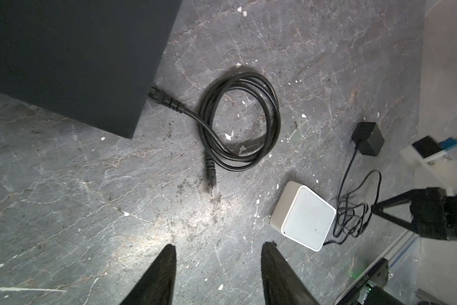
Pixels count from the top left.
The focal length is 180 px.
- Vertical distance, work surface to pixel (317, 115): 0 inches.
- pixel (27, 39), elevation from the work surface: 1 inch.
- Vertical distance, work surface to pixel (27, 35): 1 inch.
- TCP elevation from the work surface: 4 inches.
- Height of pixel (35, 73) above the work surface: 1 inch.
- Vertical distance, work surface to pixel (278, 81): 0 inches.
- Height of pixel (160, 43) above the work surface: 1 inch.
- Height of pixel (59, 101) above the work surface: 1 inch.
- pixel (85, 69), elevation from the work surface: 1 inch.
